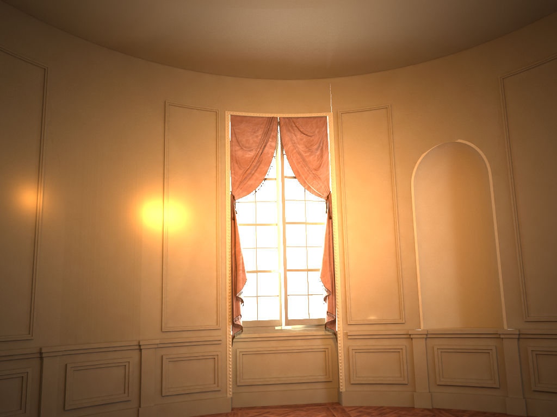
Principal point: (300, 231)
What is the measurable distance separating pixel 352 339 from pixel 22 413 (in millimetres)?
3572

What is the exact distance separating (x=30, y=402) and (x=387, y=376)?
3815 mm

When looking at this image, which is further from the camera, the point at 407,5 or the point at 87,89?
the point at 87,89

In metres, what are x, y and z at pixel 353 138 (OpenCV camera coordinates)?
(0.70, -1.22, 6.36)

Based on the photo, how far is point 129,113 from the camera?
5.70 meters

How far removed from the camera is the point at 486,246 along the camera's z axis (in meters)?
5.88

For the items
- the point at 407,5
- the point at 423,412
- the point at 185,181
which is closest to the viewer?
the point at 407,5

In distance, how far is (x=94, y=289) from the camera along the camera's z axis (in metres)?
5.16

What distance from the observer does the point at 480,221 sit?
19.6 feet

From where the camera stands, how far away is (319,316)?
6.24 m

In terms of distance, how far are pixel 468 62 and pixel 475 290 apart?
9.19 feet

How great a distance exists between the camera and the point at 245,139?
6.31 meters

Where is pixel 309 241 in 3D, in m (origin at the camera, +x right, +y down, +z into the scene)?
(0.11, 0.14, 6.37)

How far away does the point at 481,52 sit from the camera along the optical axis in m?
5.80

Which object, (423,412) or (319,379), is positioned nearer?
(423,412)

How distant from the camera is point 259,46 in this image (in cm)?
571

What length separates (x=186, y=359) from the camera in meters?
5.62

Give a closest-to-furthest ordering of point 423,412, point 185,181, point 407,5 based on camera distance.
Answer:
point 407,5 < point 423,412 < point 185,181

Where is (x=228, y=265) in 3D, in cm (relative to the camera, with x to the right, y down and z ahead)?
(-90, 43, 598)

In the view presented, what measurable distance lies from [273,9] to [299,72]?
139 centimetres

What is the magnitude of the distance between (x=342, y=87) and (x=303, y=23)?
1.37 m

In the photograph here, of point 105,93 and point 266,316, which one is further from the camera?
point 266,316

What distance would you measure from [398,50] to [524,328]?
355 cm
